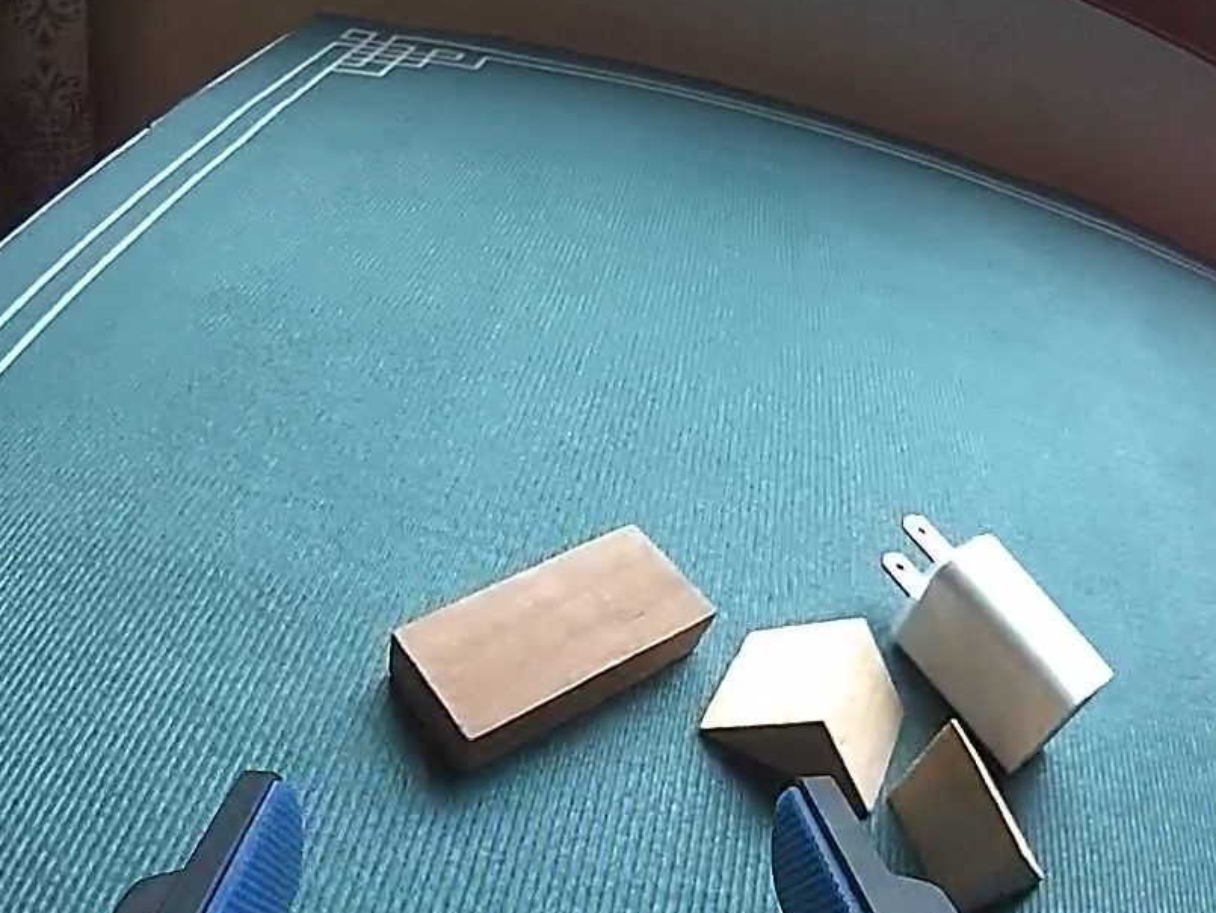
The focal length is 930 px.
**If a printed copy of the photo were rotated by 180 degrees once, where would the pale wooden block at (810, 702) be, right or left?**
left

**If you stood in front of the camera facing into its lens, which hand would be on the side of the white charger: right or left?**
left

**Told to pick the object farther right in the photo, which should the robot choose: the white charger or the long brown wooden block at (553, 640)?**
the white charger

**Does a leftward nudge carry the pale wooden block at (810, 702) away from the centre or toward the centre of the image?**
toward the centre

